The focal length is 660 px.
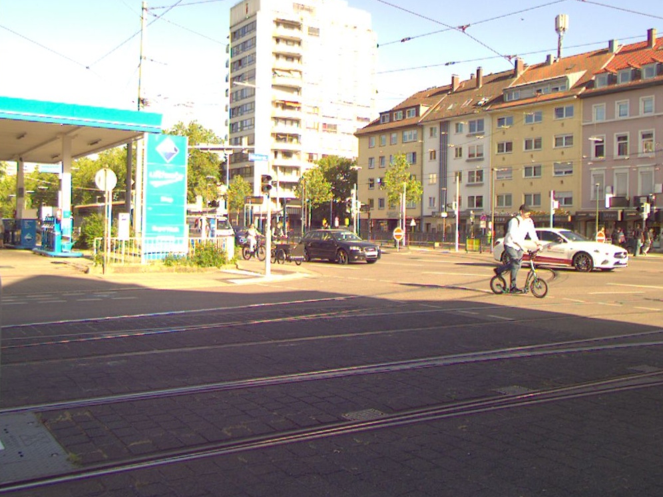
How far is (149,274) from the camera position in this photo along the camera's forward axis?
54.4 ft

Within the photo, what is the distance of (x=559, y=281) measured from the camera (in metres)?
16.4

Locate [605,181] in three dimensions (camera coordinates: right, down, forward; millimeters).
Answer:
(25143, -6051, 64158)

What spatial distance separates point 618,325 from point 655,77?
57722 mm

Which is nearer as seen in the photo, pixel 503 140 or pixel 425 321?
pixel 425 321

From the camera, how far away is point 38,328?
7720 mm

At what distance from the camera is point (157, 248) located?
19.3 m

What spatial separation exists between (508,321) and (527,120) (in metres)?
65.1

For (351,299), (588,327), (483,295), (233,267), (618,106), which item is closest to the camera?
(588,327)

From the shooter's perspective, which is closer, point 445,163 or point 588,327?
point 588,327

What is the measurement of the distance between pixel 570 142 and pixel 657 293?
55925mm

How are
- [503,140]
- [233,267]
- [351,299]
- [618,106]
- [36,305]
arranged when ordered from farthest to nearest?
[503,140] > [618,106] > [233,267] > [351,299] > [36,305]

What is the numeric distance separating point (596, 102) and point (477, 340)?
6323cm

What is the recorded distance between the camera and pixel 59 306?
32.8ft

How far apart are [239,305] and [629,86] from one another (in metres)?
60.8

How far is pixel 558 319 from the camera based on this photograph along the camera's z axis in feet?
33.2

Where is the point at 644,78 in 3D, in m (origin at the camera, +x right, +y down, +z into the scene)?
(27.33, -14.49, 60.97)

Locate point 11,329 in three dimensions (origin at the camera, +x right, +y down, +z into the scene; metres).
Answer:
(-3.88, 0.95, 7.59)

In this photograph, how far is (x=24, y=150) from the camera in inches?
1260

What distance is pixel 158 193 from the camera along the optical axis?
1926 cm

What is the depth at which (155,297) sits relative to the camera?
11494 millimetres

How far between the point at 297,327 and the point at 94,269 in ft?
33.6
